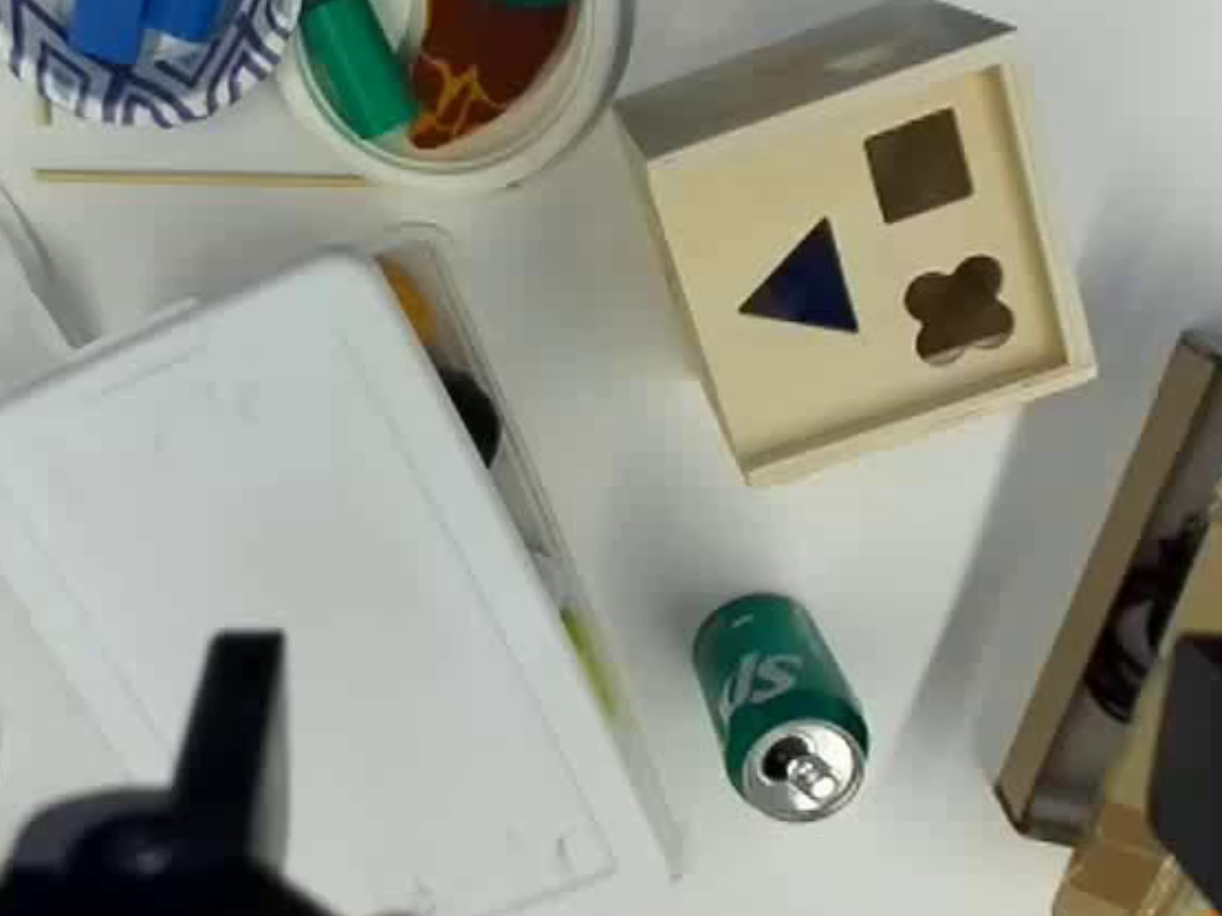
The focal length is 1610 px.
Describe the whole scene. Several objects are spread over a white surface seen from above, including an opened can lying on its side, a wooden box with shaped holes, and a large plastic container with a white lid. A round tub and a patterned dish sit near the top left, and a cardboard-coloured box is at the right. Dark parts that look like the gripper show at the lower edges.
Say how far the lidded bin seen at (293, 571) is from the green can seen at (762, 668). Approximately 23.0cm
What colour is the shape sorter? Light tan, like pale wood
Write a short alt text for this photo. A top-down view of a white table with a drink can, a wooden shape-sorting box and several containers on it.
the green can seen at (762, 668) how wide Approximately 6.6cm
